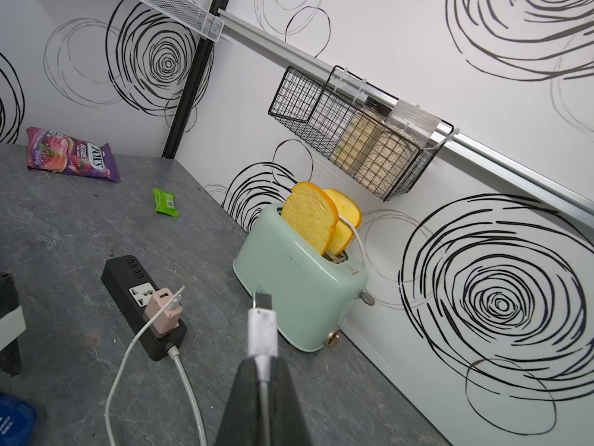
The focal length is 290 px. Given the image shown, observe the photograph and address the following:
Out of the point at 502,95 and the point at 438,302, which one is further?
the point at 438,302

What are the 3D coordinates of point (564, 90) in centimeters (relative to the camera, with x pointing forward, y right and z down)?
(47.1, 38.9, -18.5)

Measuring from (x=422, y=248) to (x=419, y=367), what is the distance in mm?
222

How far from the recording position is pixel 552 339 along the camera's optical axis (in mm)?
525

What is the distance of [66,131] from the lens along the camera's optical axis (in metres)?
0.652

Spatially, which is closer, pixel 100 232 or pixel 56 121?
pixel 100 232

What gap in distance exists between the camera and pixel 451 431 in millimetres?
606

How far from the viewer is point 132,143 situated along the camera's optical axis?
2.643ft

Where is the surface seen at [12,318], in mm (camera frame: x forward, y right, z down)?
(185, -202, 63)

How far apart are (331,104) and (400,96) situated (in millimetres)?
135

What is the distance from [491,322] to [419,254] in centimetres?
15.2

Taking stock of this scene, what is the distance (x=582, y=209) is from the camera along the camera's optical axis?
1.529 ft

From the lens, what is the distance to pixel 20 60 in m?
0.517

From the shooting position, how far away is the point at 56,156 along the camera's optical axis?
0.539 m

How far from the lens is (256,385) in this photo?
8.4 cm

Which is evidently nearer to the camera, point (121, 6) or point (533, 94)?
point (533, 94)

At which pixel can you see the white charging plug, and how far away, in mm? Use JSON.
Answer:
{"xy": [262, 322], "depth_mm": 103}

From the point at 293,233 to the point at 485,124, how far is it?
1.192ft
